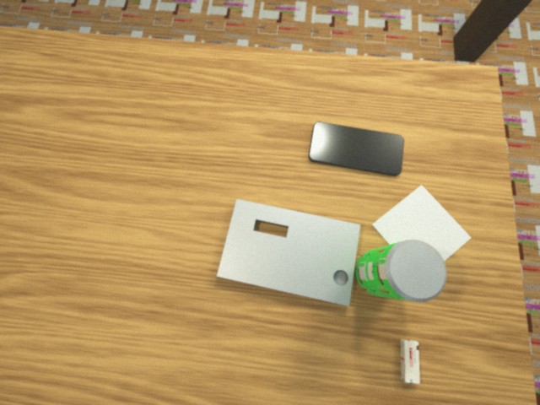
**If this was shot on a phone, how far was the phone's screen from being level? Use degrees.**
15

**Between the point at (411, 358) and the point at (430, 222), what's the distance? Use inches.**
8

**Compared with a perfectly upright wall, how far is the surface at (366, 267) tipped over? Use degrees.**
0

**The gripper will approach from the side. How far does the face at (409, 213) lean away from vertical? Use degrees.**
90

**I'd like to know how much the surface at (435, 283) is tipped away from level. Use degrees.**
0

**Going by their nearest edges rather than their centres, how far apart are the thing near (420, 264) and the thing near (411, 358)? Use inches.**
2

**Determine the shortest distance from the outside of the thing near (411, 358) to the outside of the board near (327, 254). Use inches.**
3

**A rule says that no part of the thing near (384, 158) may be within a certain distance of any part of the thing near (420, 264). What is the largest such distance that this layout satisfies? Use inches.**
5

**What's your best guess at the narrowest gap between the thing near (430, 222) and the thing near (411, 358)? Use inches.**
3

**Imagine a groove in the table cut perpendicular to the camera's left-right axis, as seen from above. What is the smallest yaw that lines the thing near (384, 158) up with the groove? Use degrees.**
78

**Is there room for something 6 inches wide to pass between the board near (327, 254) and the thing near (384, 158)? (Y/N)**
N.

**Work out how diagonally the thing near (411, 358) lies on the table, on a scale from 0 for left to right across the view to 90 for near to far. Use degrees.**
85

